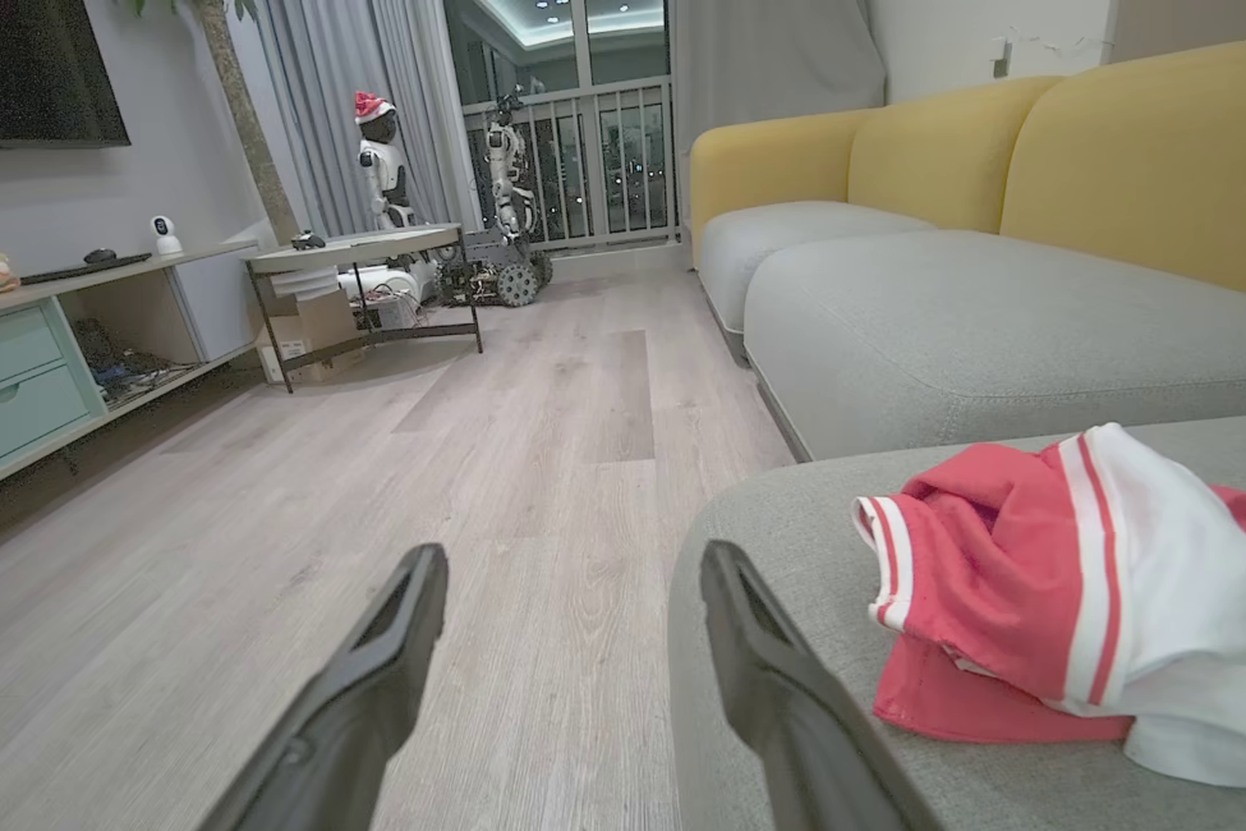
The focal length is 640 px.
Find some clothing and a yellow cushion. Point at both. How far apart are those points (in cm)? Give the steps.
Clothing: pixel (1107, 590), depth ≈ 24.3 cm
Yellow cushion: pixel (1203, 155), depth ≈ 96.1 cm
Difference across the image ≈ 95.0 cm
Depth difference = 96.1 - 24.3 = 71.8 cm
Straight-line distance = √(difference across the image² + depth difference²) = √(95.0² + 71.8²) = 119.1 cm
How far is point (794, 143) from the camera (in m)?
2.658
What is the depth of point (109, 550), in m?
1.396
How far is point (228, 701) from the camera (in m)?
0.899
